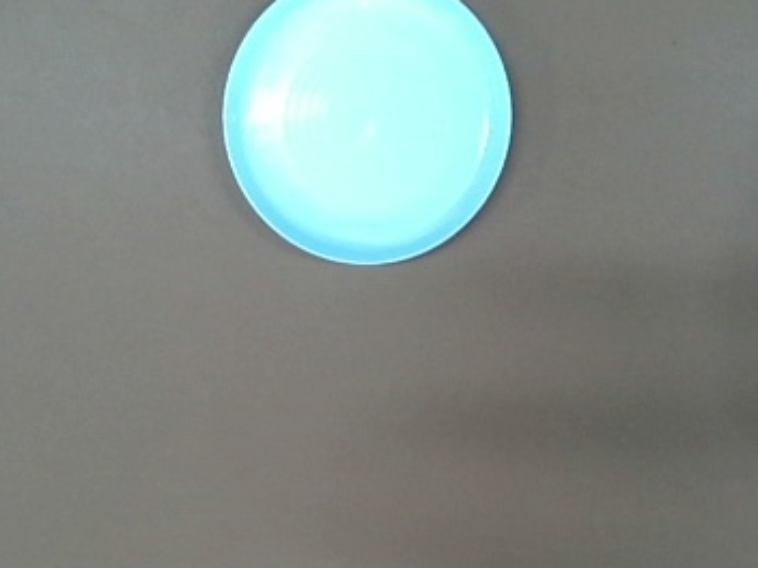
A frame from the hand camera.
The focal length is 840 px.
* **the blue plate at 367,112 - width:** 186 millimeters
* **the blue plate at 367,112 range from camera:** 546 millimeters
